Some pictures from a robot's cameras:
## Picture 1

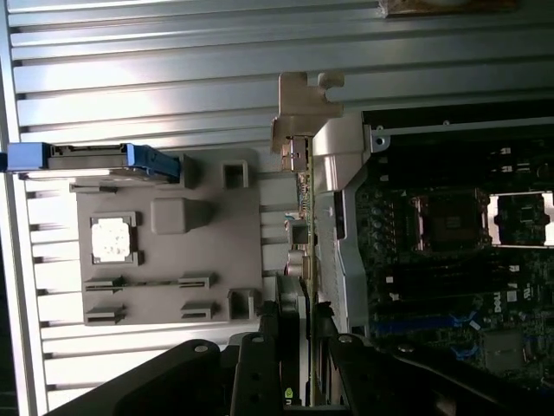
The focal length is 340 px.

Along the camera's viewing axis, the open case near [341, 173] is 0.251 m out.
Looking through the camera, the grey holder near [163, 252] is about 0.412 m away.
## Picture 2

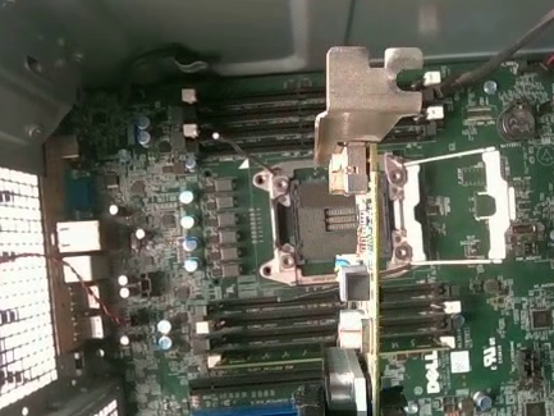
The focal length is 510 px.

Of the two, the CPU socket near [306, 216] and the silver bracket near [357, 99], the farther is the CPU socket.
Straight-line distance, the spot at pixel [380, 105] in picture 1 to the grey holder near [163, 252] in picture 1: 0.318 m.
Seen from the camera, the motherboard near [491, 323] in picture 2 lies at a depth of 0.299 m.
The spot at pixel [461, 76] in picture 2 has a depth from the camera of 0.279 m.
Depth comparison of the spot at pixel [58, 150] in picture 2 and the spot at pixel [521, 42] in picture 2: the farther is the spot at pixel [58, 150] in picture 2.
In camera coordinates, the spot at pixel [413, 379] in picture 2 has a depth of 0.301 m.
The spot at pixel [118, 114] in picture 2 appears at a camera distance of 0.324 m.
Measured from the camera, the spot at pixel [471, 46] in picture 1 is 0.415 m away.
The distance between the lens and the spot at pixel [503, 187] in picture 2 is 0.254 m.
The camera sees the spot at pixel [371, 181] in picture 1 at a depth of 0.399 m.
